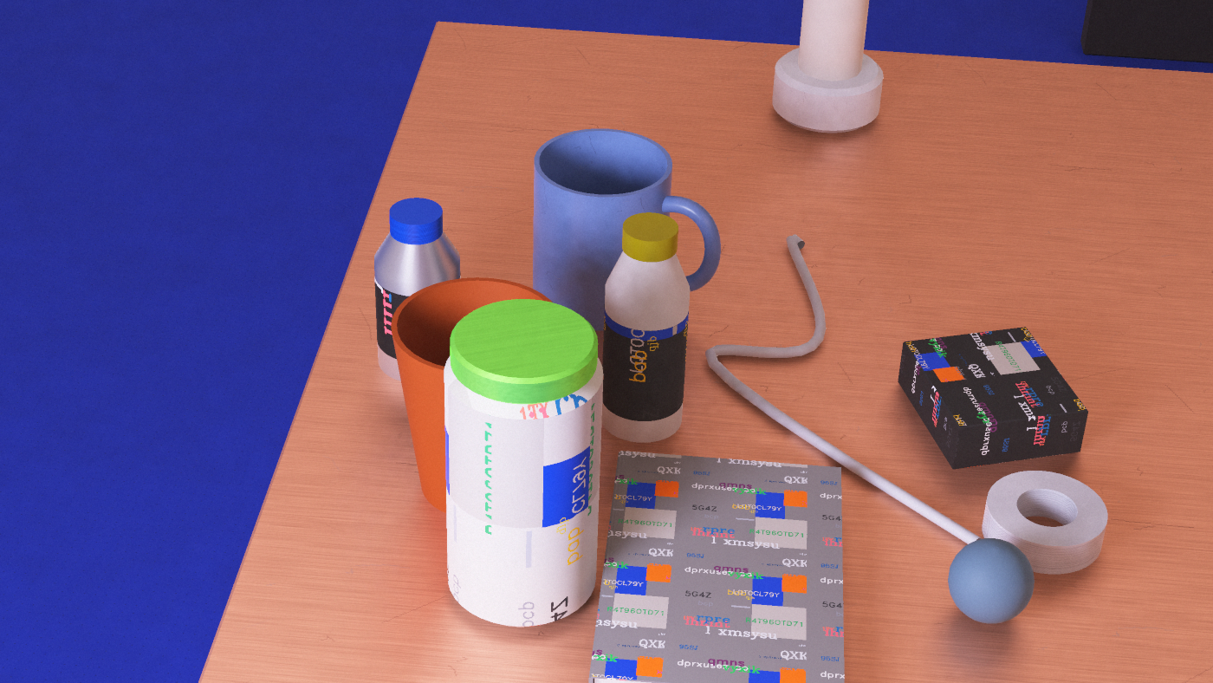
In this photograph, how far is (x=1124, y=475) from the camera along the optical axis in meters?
1.147

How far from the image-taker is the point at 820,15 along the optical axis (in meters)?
1.430

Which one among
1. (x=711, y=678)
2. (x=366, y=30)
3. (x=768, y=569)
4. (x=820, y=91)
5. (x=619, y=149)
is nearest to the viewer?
(x=711, y=678)

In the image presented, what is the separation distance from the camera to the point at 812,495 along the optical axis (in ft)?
3.595

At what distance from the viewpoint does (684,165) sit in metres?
1.419

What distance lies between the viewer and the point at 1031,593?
1.027m

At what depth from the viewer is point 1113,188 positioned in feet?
4.629

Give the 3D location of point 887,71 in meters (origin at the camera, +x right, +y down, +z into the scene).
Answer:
(0.211, -0.203, 1.546)

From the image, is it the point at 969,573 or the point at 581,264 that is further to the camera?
the point at 581,264

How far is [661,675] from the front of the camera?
979mm

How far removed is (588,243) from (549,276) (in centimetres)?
4.1

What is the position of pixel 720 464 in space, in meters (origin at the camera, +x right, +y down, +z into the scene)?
(0.062, 0.067, 1.116)

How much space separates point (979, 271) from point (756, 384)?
0.199m

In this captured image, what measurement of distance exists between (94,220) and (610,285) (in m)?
1.704

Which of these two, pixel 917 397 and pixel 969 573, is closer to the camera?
pixel 969 573

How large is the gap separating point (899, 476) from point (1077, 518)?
0.341 ft

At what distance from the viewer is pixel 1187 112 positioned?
150.7 centimetres

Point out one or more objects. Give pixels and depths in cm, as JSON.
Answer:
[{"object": "jar", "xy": [522, 461], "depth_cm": 96.3}, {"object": "bottle", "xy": [645, 333], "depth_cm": 111.6}]
